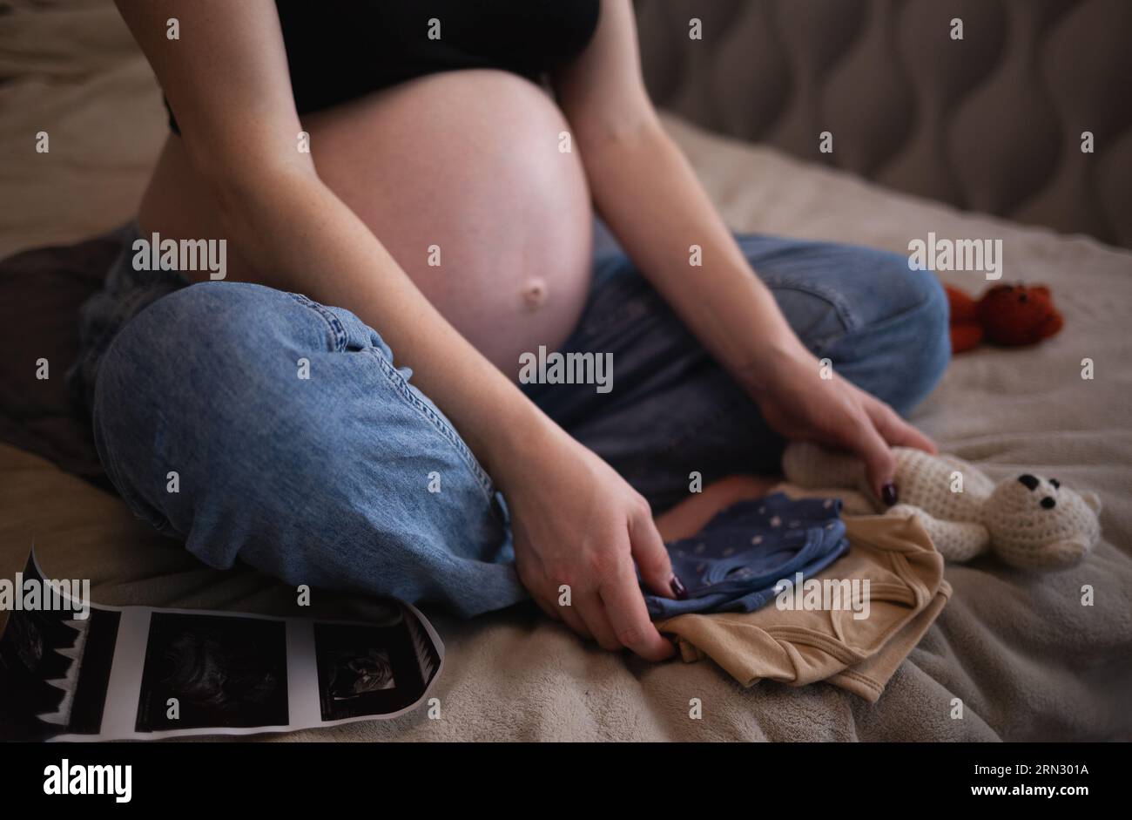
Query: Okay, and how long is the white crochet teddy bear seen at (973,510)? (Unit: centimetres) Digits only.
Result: 26.6
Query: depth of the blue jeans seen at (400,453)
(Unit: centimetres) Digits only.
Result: 88.1
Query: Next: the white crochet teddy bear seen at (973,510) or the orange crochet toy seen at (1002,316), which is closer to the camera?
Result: white crochet teddy bear
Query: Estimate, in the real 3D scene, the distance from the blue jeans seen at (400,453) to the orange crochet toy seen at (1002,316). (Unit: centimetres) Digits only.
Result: 75.4
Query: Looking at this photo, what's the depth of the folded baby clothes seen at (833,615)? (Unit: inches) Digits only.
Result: 36.7
